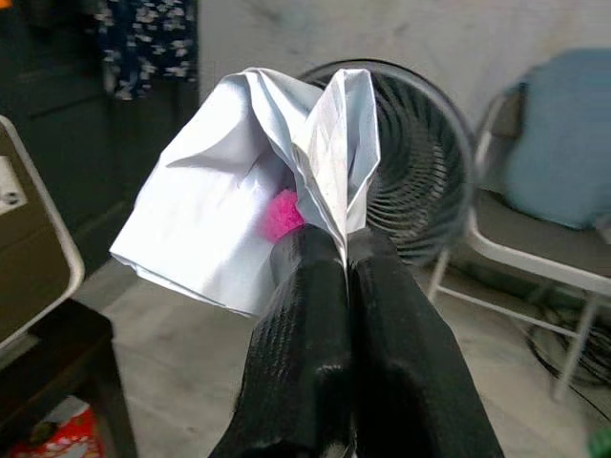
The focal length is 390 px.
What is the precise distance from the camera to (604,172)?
3.068 ft

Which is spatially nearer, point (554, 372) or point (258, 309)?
point (258, 309)

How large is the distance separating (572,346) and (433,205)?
0.834 meters

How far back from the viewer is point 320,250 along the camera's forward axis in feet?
0.257

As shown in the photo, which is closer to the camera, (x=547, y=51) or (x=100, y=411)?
(x=100, y=411)

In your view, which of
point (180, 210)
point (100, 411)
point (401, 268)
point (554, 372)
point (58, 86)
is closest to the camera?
point (401, 268)

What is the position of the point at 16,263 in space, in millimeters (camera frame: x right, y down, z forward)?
(-288, 38, 391)

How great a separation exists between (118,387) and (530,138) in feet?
3.437

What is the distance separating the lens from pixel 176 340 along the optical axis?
0.978 m

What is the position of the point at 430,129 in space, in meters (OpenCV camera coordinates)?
(0.135, -0.103, 0.412)

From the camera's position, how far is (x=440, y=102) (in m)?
0.398

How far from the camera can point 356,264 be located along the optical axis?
77 mm

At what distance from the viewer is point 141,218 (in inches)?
3.63

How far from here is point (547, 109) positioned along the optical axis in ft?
3.100

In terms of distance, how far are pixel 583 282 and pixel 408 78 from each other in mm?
729

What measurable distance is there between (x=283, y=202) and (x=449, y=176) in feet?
1.172

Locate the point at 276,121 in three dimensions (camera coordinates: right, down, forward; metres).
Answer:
(-0.007, -0.027, 0.102)

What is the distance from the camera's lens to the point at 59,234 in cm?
43.4

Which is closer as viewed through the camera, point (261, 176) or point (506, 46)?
point (261, 176)

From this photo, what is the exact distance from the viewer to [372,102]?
0.364 ft

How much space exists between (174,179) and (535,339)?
1.322 meters

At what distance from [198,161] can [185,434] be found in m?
0.886

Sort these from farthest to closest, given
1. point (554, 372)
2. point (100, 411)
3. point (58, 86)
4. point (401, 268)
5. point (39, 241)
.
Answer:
point (554, 372) > point (58, 86) > point (100, 411) > point (39, 241) > point (401, 268)
